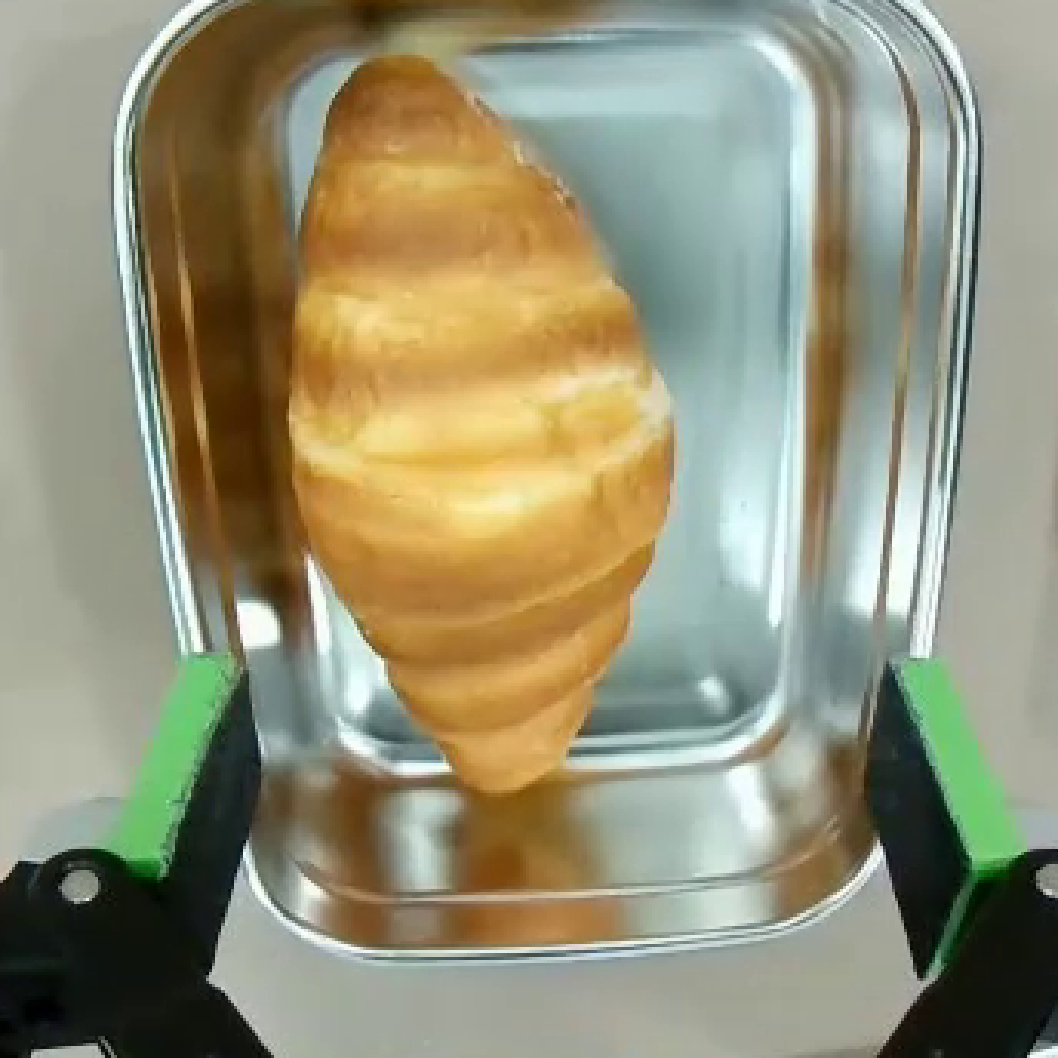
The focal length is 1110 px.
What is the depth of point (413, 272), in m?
0.17
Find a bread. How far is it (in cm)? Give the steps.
Position in the image: (481, 438)
Endpoints: (290, 424), (668, 424)
Size in pixels = 668 - 290 = 378 px
Physical size ≈ 6.2 cm
Depth = focal length × physical size / size in pixels = 1110 × 6.2 / 378 = 18.2 cm
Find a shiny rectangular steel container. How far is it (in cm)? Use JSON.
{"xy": [755, 115], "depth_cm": 20.3}
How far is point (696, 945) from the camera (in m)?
0.20
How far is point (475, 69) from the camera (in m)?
0.20
